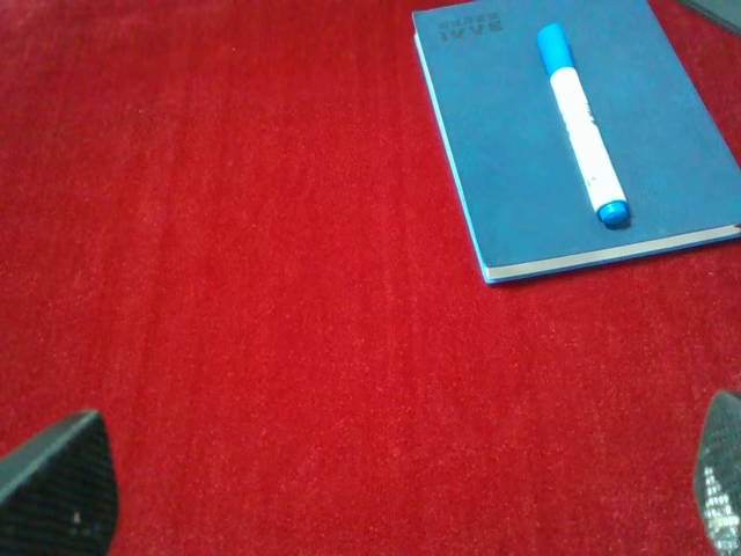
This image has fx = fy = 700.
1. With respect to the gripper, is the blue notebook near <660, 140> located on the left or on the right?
right
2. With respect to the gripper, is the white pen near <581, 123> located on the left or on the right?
right
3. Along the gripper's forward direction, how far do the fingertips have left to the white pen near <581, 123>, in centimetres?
30.0
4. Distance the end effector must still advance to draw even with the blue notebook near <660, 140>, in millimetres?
304
